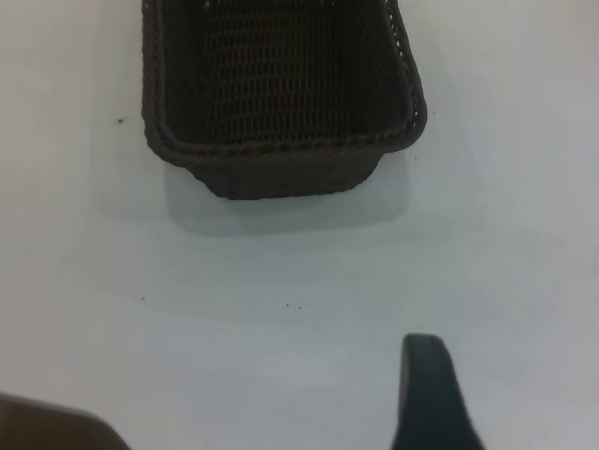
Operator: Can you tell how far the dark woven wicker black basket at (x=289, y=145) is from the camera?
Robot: approximately 16.2 inches
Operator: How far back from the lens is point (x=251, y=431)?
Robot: approximately 16.6 inches
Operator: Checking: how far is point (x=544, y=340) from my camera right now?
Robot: approximately 18.3 inches
